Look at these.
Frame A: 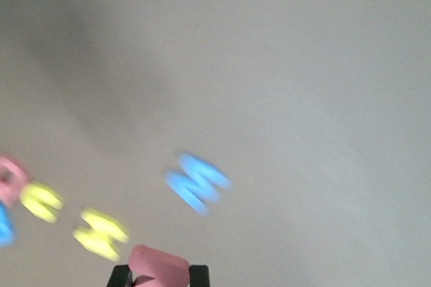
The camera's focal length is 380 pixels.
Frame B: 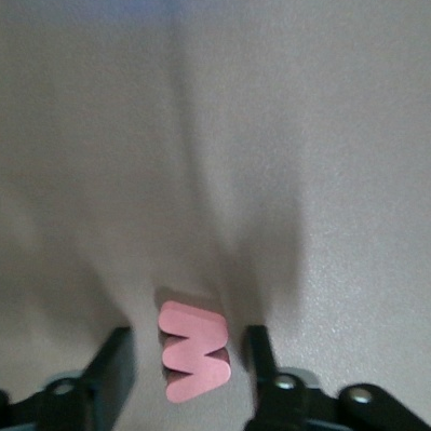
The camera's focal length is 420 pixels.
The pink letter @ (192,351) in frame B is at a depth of 15 cm.
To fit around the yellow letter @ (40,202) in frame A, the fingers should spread 3 cm.
